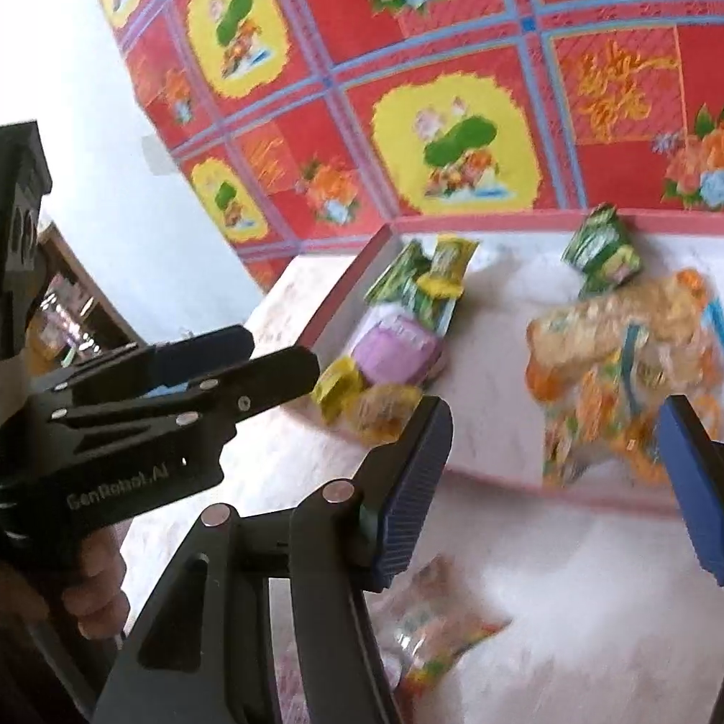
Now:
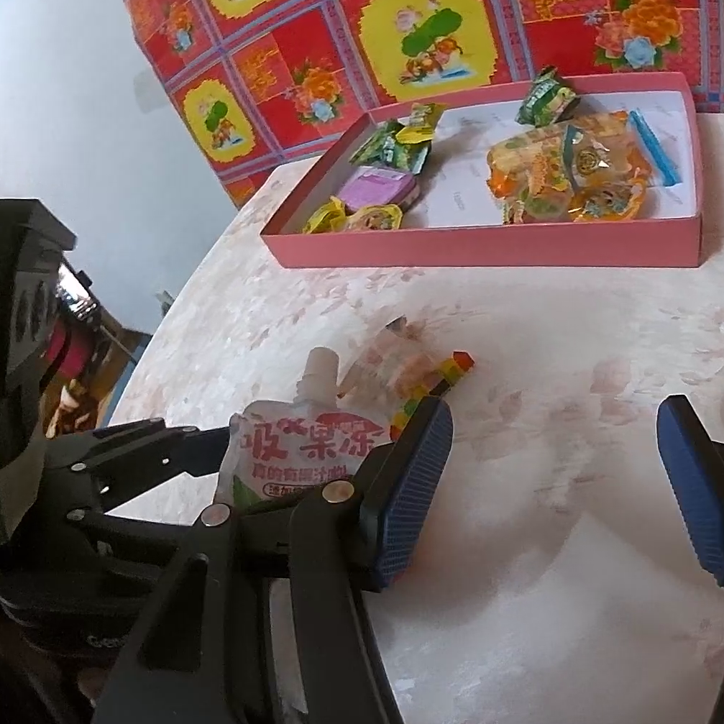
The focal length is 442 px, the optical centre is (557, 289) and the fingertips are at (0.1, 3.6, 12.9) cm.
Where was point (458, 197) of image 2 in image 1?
[491, 379]
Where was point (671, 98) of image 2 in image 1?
out of view
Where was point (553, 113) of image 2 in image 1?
[609, 278]
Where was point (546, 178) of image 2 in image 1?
[601, 421]
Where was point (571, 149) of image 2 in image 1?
[632, 354]
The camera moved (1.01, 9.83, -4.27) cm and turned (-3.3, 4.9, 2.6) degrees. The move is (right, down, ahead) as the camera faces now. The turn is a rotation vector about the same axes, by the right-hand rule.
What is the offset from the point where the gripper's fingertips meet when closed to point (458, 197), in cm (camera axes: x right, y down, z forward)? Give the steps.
Match in image 1: (491, 379)
Lens distortion: small
Corrected for the turn = (491, 379) rotated by (3.3, -4.9, -2.6) degrees = (456, 358)
Disparity in y = 358 − 197 = 161 px
Pixels from centre = 358 − 289 = 69 px
Depth = (focal length × move down − pixels from centre × move ahead) ÷ disparity = (442 × 9.83 − 69 × (-4.27)) ÷ 161 = (4344.86 − (-294.63)) ÷ 161 = 4639.49 ÷ 161 = 28.8 cm
Right of the camera ≈ -6.6 cm
Down from the camera ≈ -6.2 cm
From the fingertips = (right, down, depth) − fingertips = (-6.6, -6.2, 28.8) − (0.1, 3.6, 12.9) = (-6.7, -9.8, 15.9) cm
Would closing now pinch that exact spot? no
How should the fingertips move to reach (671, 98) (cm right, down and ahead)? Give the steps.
Match in image 1: out of view, so can't triangulate
Estimated depth ≈ 30.4 cm
Right of the camera ≈ 8.7 cm
Down from the camera ≈ -14.4 cm
From the fingertips = (right, down, depth) − fingertips = (8.7, -14.4, 30.4) − (0.1, 3.6, 12.9) = (8.6, -18.0, 17.5) cm
Would closing now pinch that exact spot? no
